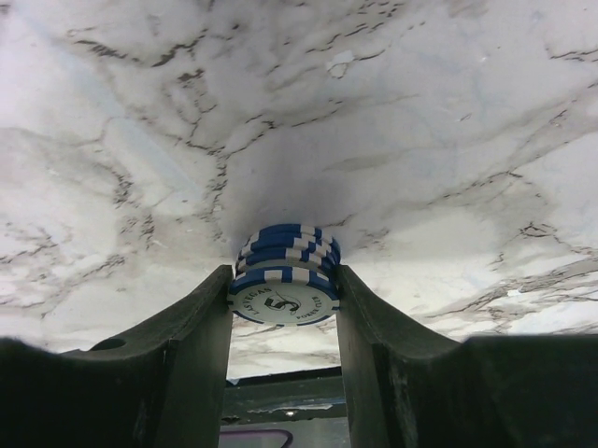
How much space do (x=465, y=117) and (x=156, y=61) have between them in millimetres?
82

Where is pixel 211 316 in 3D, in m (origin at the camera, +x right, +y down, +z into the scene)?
(-0.026, 0.026, 0.105)

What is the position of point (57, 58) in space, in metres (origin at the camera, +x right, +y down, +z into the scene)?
(-0.060, -0.041, 0.090)

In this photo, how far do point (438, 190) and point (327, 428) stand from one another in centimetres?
40.2

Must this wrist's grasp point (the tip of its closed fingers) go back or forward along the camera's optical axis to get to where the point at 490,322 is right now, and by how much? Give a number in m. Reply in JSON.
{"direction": "forward", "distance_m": 0.056}

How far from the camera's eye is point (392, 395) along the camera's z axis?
6.1 centimetres

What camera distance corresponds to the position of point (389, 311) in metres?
0.094

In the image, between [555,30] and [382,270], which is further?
[382,270]

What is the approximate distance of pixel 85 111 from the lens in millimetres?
101

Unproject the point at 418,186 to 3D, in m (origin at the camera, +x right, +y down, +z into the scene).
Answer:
(0.039, -0.013, 0.122)

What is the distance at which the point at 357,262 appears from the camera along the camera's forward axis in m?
0.159

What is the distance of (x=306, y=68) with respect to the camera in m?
0.090

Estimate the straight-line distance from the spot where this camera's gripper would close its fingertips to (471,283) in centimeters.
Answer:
8.8

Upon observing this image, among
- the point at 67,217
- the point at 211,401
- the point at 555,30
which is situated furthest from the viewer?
the point at 67,217

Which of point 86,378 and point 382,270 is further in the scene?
point 382,270

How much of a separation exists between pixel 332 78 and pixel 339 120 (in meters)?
0.013

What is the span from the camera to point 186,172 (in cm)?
11.9

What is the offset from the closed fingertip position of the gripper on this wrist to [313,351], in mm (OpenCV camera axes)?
(14, 64, 96)

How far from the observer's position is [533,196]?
12.4cm

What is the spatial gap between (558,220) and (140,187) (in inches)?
5.93

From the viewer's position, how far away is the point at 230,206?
5.19 inches

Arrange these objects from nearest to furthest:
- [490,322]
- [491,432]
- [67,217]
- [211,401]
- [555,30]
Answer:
[491,432]
[555,30]
[211,401]
[67,217]
[490,322]

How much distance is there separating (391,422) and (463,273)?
115mm

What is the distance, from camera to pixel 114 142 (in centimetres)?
11.0

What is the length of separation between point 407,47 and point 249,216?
77mm

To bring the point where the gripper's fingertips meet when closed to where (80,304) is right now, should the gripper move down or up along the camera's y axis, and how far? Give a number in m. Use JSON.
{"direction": "down", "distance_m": 0.023}

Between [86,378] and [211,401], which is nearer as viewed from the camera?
[86,378]
